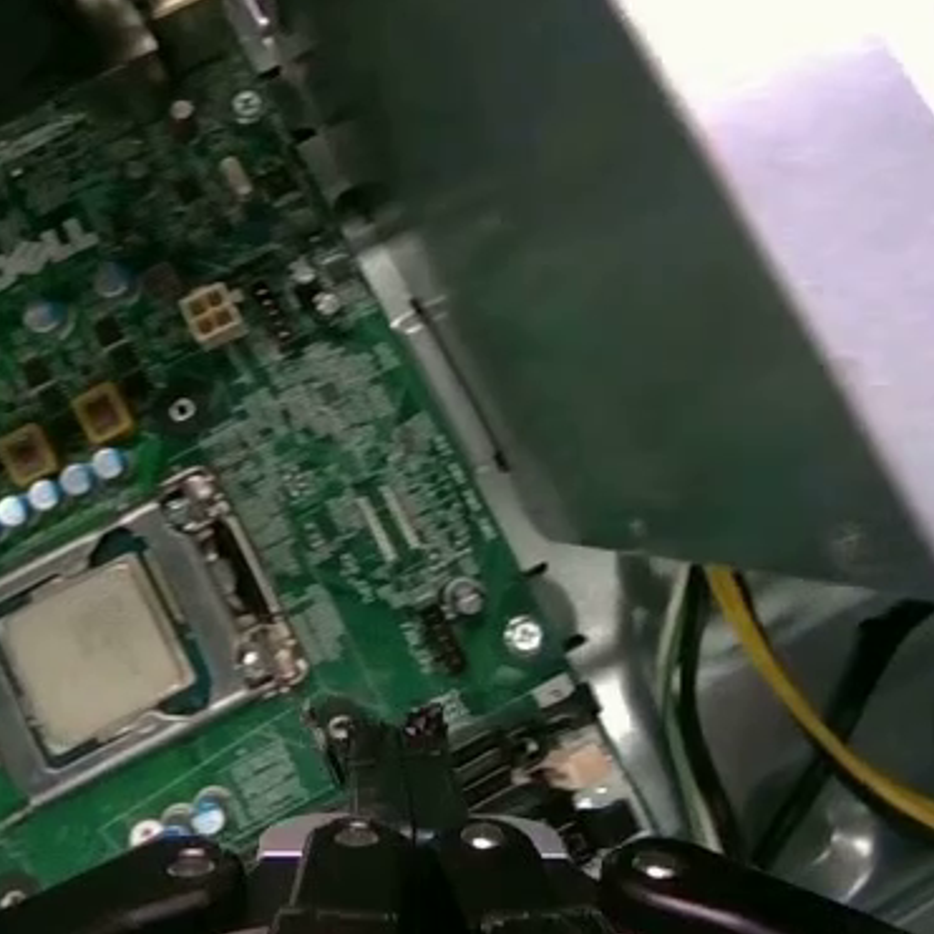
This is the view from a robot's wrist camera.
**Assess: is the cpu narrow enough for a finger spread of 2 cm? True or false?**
False

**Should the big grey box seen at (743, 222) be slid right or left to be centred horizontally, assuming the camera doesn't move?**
Left

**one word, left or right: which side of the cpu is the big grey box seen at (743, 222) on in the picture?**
Right

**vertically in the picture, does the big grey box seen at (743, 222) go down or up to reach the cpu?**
Down

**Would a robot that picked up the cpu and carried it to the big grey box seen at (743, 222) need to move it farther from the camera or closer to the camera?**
Closer

